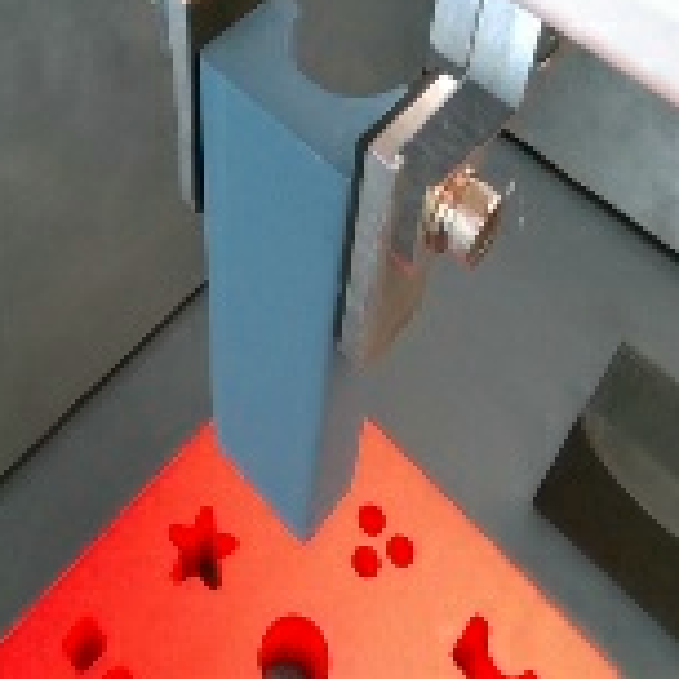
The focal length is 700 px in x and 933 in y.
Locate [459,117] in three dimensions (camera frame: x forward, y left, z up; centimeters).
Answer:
(10.5, -1.7, 2.4)

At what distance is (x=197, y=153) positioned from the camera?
144mm

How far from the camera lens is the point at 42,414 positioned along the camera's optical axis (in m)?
0.424

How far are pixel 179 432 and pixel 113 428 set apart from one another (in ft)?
0.145

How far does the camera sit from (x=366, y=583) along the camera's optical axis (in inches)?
14.30

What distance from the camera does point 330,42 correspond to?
1.851 ft

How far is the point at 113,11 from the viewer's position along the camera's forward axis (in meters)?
0.450

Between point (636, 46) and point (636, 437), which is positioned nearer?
point (636, 46)

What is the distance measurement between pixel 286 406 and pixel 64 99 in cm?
33.8

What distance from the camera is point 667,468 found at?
0.484 metres

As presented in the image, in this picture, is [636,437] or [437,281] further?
[437,281]

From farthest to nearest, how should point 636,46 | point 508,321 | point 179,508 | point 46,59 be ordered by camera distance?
1. point 508,321
2. point 46,59
3. point 179,508
4. point 636,46

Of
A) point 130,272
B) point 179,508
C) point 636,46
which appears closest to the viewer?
point 636,46

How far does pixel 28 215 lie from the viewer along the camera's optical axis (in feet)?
1.361

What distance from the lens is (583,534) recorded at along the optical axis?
1.456 feet

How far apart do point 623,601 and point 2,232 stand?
1.355 ft

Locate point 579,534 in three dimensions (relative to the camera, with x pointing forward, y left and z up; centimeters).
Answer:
(44.6, -14.6, -9.1)

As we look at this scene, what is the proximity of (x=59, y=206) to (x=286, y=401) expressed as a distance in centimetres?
32.5

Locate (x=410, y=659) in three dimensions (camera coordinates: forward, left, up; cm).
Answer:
(34.8, -3.5, -11.9)

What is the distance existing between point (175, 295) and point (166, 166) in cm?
6.8

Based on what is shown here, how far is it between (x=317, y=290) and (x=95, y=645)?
27.0 centimetres

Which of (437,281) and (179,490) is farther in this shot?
(437,281)

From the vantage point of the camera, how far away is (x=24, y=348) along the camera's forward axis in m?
0.414
